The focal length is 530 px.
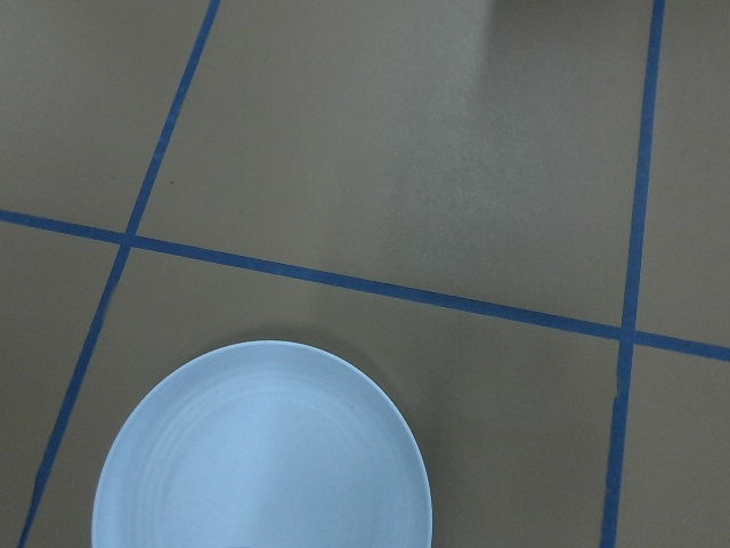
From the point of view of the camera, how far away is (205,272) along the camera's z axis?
1.408 ft

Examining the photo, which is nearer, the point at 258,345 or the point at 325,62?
the point at 258,345

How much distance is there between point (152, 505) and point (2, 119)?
1.231 feet

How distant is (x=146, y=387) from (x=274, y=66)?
0.297m

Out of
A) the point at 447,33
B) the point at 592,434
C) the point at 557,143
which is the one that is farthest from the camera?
the point at 447,33

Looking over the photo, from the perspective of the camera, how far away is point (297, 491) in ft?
1.230

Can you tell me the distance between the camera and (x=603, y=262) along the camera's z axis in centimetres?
40.5

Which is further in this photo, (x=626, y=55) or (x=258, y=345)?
(x=626, y=55)

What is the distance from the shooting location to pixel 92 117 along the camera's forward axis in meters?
0.479

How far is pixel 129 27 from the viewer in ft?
1.652

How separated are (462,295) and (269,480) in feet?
0.645

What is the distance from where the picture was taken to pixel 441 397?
1.273 ft

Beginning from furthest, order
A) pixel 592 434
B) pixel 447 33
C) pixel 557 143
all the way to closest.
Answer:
pixel 447 33, pixel 557 143, pixel 592 434

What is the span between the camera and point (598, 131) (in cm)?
43.6

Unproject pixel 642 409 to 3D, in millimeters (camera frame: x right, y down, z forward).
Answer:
(196, 97, 374)

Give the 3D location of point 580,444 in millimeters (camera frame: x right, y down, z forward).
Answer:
(150, 121, 371)

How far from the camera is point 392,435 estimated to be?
366 millimetres

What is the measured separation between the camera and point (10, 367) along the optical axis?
1.377 feet

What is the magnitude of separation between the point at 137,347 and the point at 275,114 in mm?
227

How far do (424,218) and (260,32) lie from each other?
0.240m

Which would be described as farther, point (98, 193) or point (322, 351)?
point (98, 193)

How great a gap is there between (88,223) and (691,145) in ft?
1.657

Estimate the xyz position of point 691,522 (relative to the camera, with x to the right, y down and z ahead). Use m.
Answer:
(0.219, 0.168, 0.353)
